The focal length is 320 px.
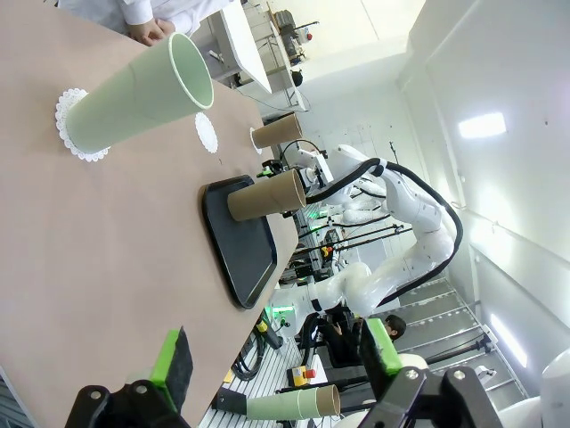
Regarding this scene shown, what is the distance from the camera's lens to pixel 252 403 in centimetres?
74.8

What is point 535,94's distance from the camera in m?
1.806

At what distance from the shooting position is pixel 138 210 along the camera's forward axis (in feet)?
1.319

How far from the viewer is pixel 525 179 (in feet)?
7.557

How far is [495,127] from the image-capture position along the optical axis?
2558mm

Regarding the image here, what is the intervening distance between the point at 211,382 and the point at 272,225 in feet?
2.264

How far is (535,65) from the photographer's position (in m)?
1.673

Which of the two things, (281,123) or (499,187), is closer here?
(281,123)

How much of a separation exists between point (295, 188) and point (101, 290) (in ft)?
1.412

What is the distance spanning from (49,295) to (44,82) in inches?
8.82

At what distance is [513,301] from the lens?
300.4cm

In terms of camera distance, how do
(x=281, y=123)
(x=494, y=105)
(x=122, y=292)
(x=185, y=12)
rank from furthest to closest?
(x=494, y=105)
(x=281, y=123)
(x=185, y=12)
(x=122, y=292)

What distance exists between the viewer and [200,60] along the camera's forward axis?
0.309 meters

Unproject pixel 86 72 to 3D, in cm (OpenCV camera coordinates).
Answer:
(-25.0, -19.2, 33.9)

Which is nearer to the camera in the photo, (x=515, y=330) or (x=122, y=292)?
(x=122, y=292)

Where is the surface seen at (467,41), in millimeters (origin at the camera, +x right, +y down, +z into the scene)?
(1877, -1781, 2485)

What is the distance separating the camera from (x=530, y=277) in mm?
2478

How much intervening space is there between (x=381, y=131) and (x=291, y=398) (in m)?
4.853

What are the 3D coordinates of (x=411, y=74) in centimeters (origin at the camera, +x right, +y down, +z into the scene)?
(195.0, -214.9, 416.2)

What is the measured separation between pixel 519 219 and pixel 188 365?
11.116ft

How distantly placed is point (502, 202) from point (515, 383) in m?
2.234

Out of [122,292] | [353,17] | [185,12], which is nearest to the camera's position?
[122,292]

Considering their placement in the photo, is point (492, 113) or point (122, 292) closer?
point (122, 292)
